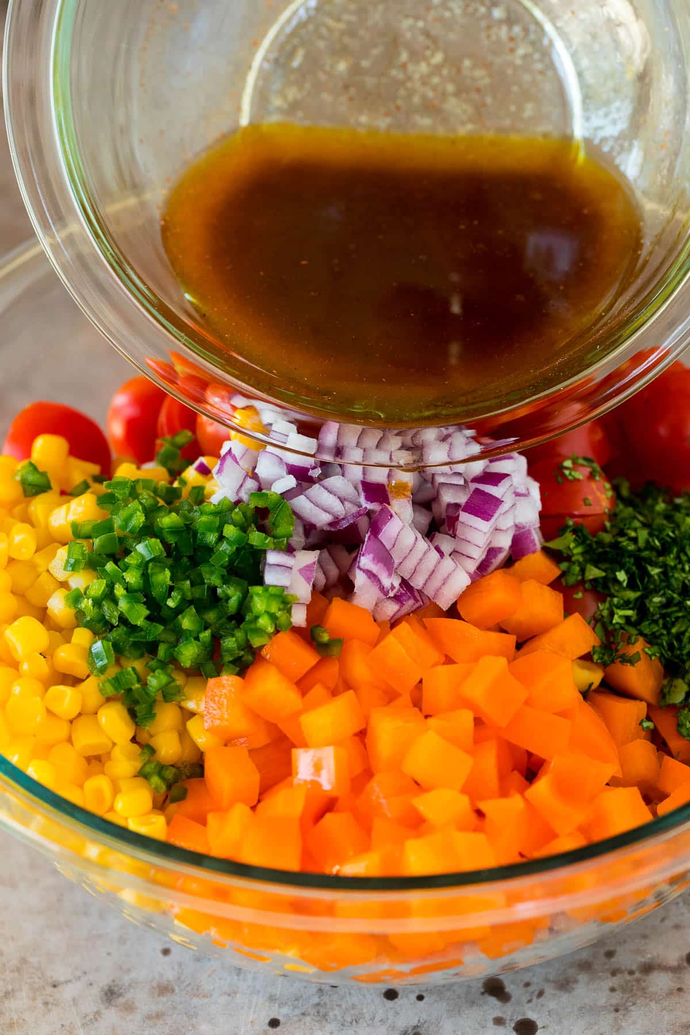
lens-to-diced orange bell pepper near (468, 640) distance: 29 cm
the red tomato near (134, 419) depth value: 37 cm
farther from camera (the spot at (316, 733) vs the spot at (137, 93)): The spot at (137, 93)
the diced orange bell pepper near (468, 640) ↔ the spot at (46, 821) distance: 9 cm
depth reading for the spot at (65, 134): 31 cm
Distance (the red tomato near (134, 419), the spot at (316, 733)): 13 cm
